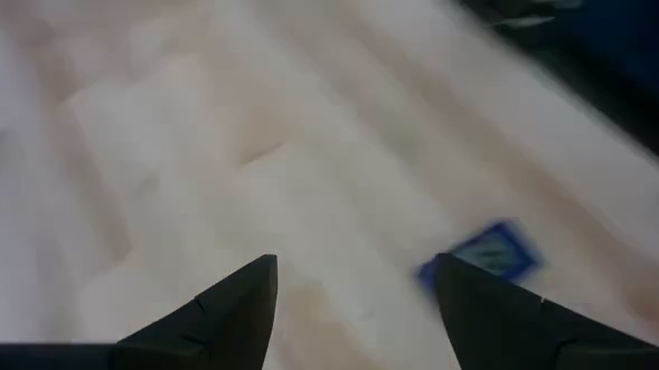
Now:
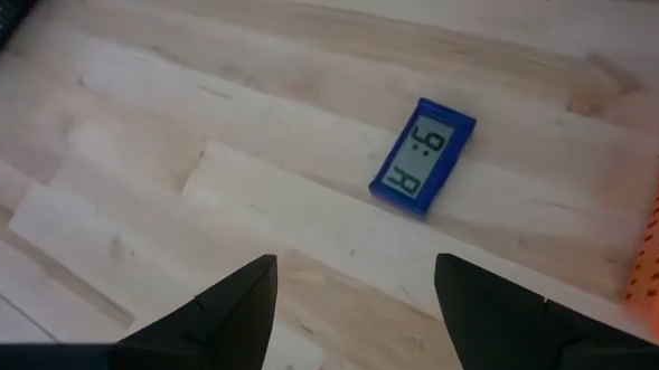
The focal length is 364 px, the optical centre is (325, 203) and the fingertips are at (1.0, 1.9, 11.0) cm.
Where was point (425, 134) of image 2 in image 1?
[489, 250]
